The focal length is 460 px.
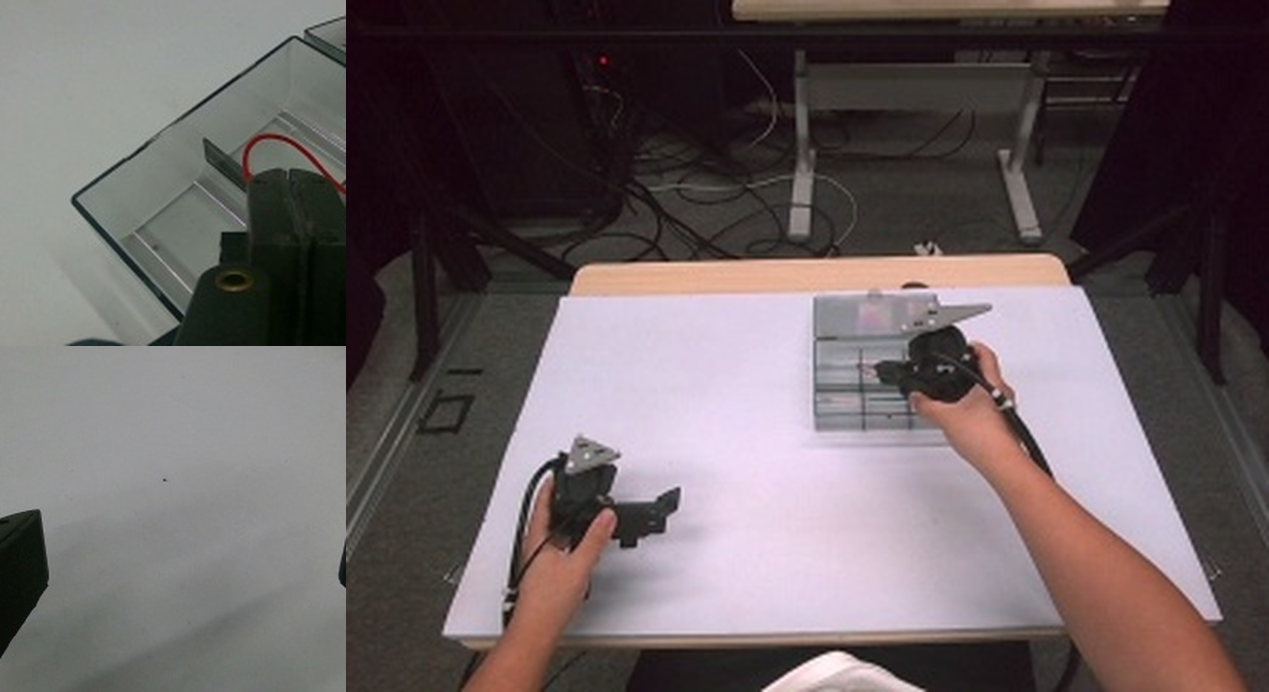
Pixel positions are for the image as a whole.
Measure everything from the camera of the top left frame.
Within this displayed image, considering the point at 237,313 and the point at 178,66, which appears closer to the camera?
the point at 237,313

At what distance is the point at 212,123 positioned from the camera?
0.664 feet

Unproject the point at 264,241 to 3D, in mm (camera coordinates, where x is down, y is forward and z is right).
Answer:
(12, 77, 16)

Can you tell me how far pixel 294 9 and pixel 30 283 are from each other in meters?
0.22

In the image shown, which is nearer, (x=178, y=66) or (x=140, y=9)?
(x=178, y=66)

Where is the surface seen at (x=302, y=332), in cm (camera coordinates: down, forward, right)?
(2.8, 7.8, 2.3)

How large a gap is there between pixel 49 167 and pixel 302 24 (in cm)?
17.4

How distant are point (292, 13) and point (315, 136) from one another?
10.7cm

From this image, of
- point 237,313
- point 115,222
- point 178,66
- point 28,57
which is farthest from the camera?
point 28,57

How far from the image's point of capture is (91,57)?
29.3cm

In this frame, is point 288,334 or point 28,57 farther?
point 28,57

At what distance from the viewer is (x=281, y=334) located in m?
0.08

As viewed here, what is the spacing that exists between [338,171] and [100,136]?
12.6 cm

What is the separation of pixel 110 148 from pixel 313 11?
0.16 metres

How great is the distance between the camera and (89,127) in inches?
10.18

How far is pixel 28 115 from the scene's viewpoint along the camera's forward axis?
272 millimetres

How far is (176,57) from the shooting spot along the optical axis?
0.28 metres

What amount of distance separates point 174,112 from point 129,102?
0.090 ft

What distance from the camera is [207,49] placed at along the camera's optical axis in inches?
11.08

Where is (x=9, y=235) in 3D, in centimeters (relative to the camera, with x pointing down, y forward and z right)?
(2.9, 22.6, -7.4)

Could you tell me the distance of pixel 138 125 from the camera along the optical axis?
254 millimetres

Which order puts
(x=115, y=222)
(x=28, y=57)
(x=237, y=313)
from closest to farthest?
(x=237, y=313) → (x=115, y=222) → (x=28, y=57)

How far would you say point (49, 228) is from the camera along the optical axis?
0.22 meters
